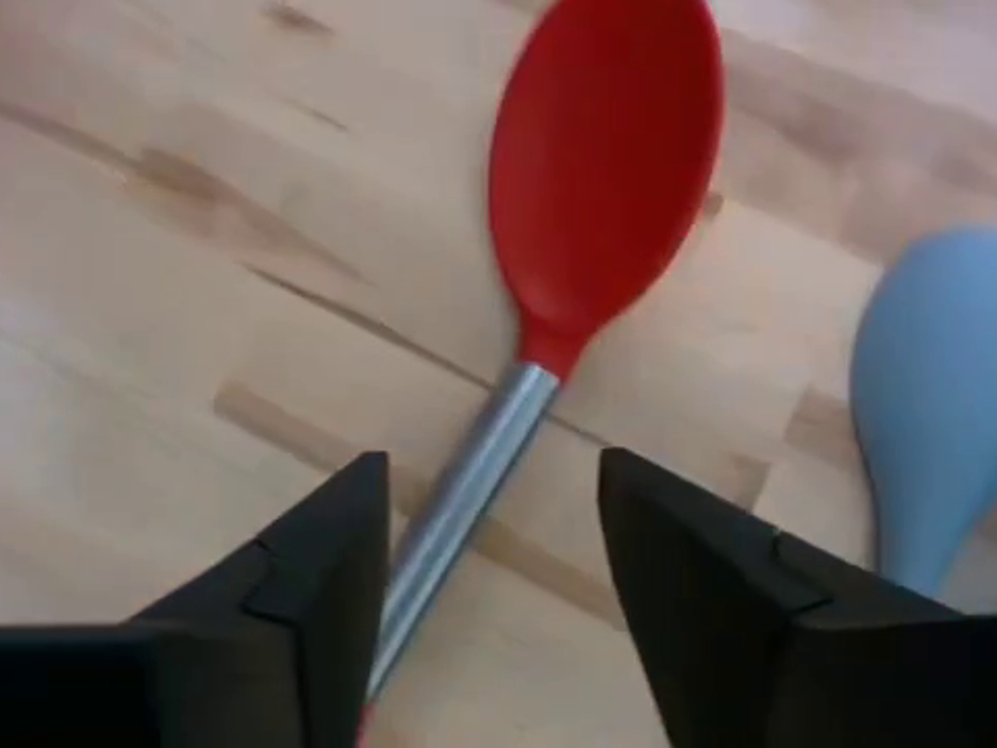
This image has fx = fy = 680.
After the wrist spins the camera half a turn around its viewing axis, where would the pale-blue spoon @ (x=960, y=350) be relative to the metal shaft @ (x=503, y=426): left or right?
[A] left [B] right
A

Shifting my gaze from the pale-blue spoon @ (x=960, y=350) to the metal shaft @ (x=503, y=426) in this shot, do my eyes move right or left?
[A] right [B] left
B

